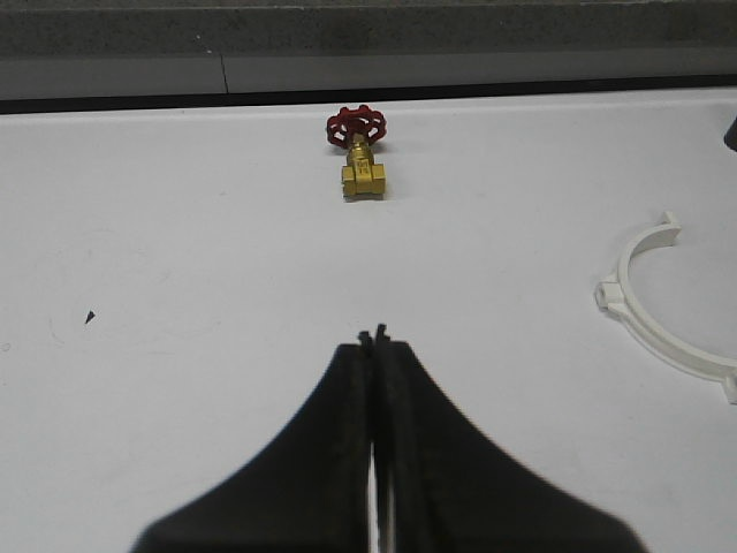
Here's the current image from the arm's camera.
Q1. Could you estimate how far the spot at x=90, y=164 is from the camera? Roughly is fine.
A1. 48 cm

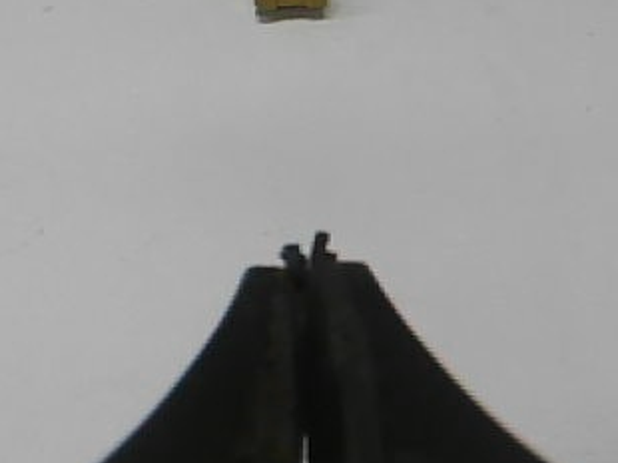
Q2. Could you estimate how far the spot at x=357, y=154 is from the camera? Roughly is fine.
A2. 42 cm

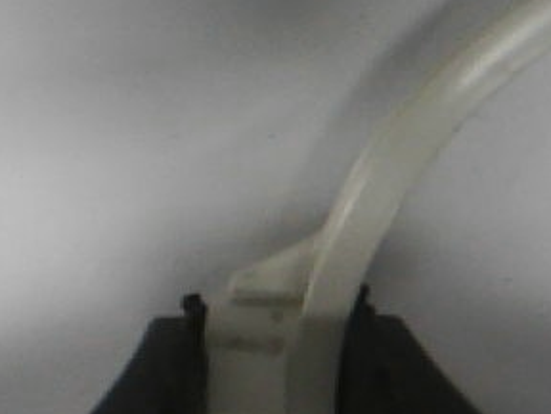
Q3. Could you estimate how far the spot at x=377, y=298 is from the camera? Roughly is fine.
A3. 14 cm

